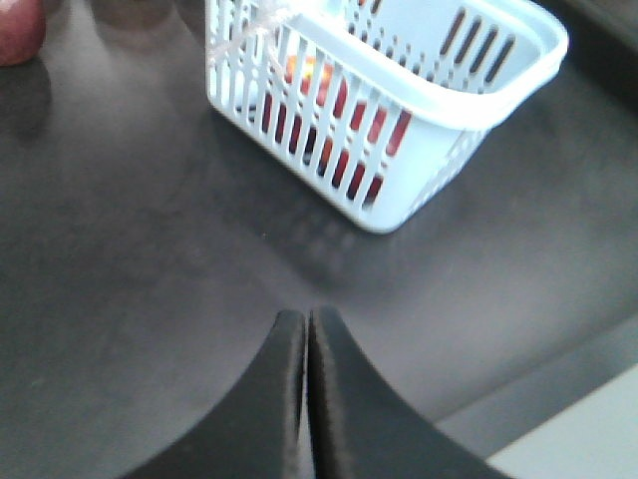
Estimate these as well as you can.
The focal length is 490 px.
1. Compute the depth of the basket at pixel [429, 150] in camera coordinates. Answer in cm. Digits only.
32.9
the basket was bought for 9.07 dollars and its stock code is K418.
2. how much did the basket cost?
9.07 dollars
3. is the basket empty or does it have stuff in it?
it has some stuff in it.
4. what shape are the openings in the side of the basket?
long, narrow slots
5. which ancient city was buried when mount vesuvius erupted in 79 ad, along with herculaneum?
pompeii was buried in that eruption.
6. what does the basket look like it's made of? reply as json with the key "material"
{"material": "plastic"}
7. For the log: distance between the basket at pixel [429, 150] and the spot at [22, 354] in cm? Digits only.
28.0
